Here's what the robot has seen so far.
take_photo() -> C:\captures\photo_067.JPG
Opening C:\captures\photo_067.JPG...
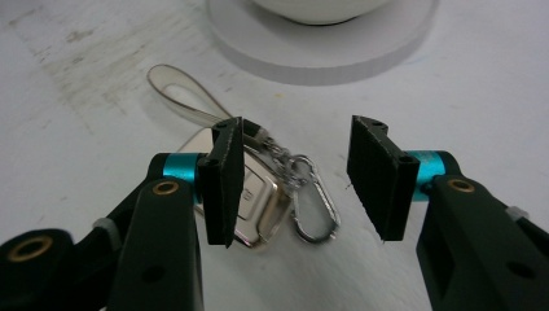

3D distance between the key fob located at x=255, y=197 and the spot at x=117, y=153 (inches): 3.7
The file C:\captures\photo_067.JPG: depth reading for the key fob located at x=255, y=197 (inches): 5.0
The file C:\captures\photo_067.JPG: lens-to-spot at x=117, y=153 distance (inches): 6.5
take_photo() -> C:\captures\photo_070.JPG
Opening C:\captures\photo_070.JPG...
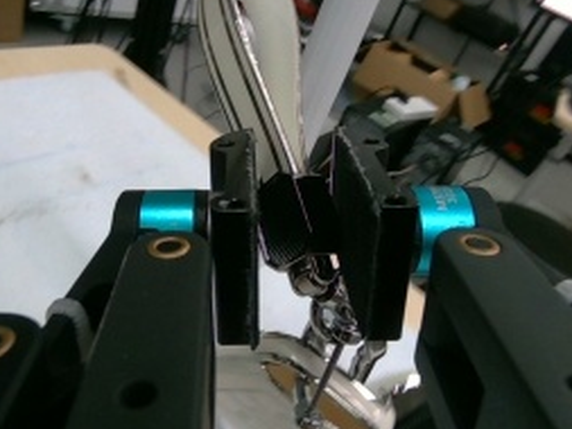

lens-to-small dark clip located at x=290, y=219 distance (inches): 4.5
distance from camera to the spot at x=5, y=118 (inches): 16.9
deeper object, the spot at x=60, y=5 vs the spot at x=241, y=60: spot at x=60, y=5
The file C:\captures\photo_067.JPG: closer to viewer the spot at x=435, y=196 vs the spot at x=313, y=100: spot at x=435, y=196
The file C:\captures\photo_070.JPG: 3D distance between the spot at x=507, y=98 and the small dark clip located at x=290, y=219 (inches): 104.7
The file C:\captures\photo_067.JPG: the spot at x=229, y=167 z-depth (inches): 3.4
